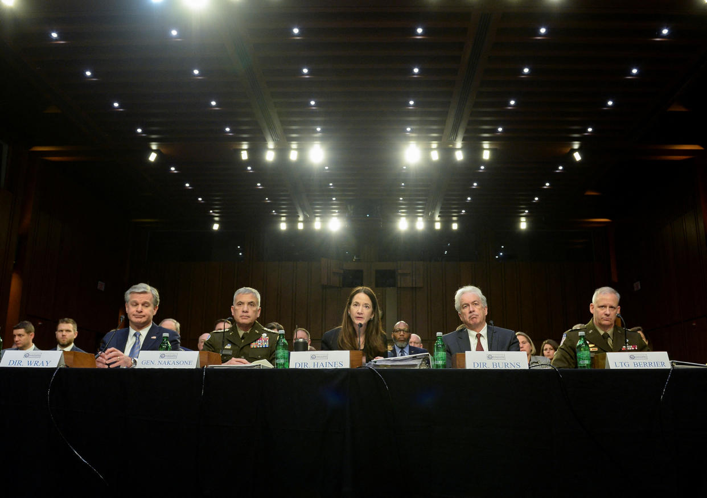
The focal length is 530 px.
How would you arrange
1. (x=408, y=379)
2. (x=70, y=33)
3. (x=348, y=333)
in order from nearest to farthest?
1. (x=408, y=379)
2. (x=348, y=333)
3. (x=70, y=33)

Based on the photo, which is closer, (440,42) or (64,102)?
(440,42)

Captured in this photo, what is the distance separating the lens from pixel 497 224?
12.4 meters

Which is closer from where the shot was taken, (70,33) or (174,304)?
(70,33)

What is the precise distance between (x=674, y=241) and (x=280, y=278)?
8.19 m

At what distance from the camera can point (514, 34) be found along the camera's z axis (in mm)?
5926

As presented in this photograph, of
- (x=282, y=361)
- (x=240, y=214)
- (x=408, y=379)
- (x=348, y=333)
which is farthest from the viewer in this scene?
(x=240, y=214)

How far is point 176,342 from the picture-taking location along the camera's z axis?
3258 millimetres

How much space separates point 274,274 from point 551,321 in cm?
658

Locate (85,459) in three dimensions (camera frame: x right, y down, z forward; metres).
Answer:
(-1.08, 0.85, 2.12)

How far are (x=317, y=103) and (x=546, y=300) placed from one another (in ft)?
25.5

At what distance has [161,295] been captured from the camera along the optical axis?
488 inches

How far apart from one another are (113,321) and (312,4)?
895 centimetres

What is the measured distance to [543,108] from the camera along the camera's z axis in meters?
7.31

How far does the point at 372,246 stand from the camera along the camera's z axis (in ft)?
41.6

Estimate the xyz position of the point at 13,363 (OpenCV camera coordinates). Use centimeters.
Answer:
(-161, 54, 249)

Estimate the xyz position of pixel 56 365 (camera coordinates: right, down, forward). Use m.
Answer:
(-1.36, 0.53, 2.41)

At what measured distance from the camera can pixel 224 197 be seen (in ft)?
35.9

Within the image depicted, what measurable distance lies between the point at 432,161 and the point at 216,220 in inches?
229

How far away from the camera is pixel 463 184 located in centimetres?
1002

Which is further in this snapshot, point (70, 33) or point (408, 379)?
point (70, 33)

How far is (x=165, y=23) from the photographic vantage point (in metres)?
5.81

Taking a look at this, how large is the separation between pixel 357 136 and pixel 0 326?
6170mm
